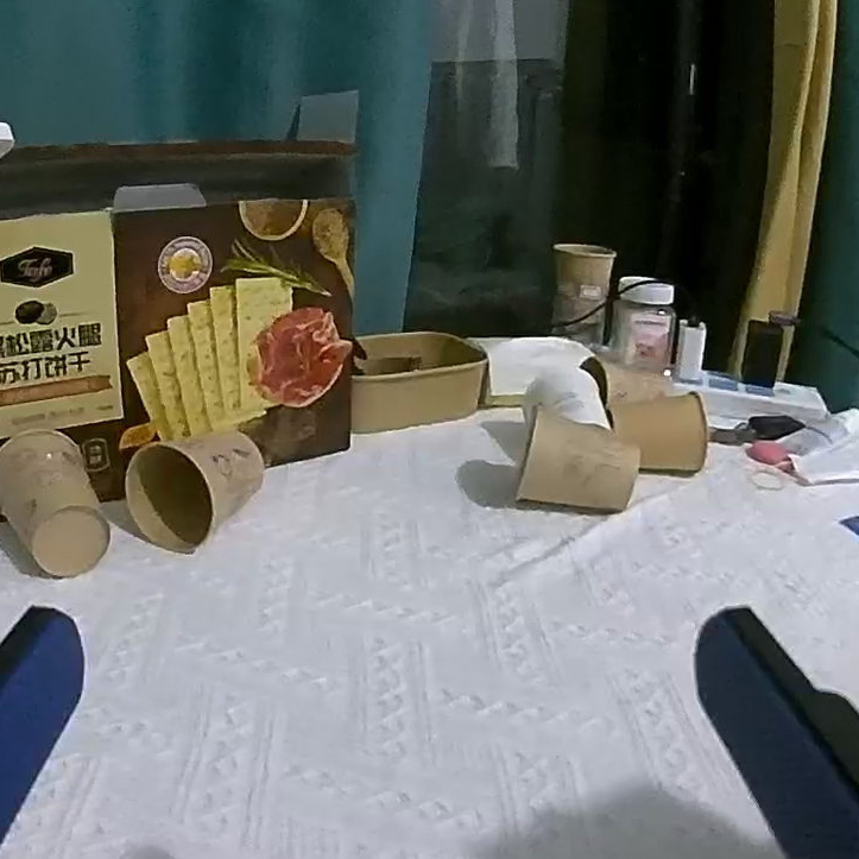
Q1. From the camera's view, which side of the tan paper cup seen at (179, 505) faces away from the brown cartoon-printed paper cup seen at (575, 462), left or right, so a sideways reach there won't hit the brown cartoon-printed paper cup seen at (575, 462)?
A1. left

Q2. If the tan paper cup seen at (179, 505) were pushed sideways until it fit snugly against the brown cartoon-printed paper cup seen at (575, 462), which way would it travel in the photo, right or left?
A2. right

